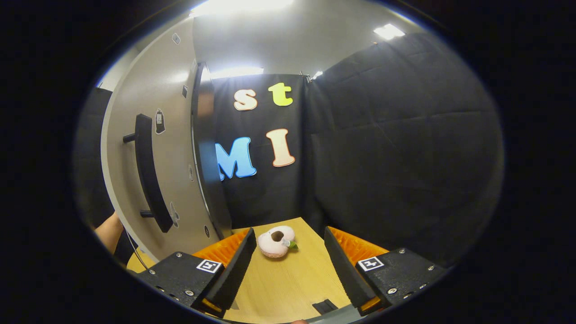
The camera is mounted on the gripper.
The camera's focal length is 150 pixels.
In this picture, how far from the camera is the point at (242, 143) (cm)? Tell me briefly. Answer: Somewhere near 29.7 cm.
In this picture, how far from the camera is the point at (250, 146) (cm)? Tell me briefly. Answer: Somewhere near 30.1 cm.
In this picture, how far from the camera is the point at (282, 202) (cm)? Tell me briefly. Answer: Somewhere near 31.7 cm.
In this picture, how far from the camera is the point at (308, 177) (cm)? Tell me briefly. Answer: Somewhere near 33.0 cm.
